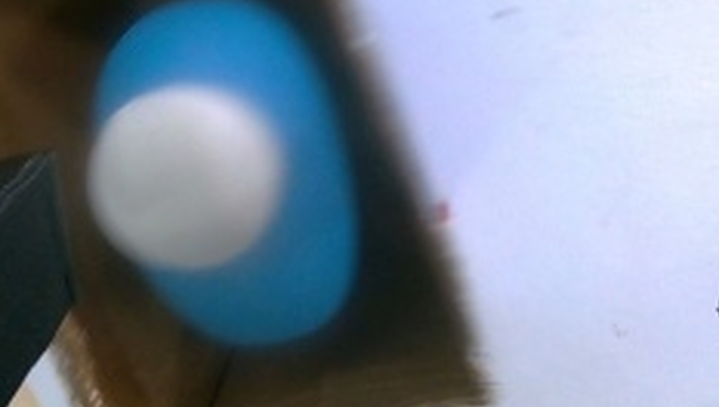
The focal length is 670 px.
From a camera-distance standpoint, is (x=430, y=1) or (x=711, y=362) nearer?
(x=430, y=1)

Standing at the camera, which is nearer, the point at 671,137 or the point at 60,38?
the point at 60,38

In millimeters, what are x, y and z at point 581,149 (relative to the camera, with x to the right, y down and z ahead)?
(101, -25, 308)

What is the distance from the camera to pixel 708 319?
328 mm

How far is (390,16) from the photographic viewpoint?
0.294m

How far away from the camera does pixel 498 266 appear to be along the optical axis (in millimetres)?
323

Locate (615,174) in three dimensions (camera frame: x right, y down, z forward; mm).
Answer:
(117, -14, 311)

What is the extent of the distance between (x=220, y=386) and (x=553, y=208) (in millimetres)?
174

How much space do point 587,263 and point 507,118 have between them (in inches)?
3.13

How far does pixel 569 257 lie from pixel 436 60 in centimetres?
11.2

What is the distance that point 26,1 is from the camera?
19.7cm

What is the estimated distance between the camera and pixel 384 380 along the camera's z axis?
176 mm

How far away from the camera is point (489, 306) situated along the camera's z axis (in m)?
0.328

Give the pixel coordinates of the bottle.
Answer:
(300, 245)

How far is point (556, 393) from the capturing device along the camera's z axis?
33.9 centimetres

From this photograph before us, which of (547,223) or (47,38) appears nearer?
(47,38)

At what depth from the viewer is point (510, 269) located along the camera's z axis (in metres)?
0.323
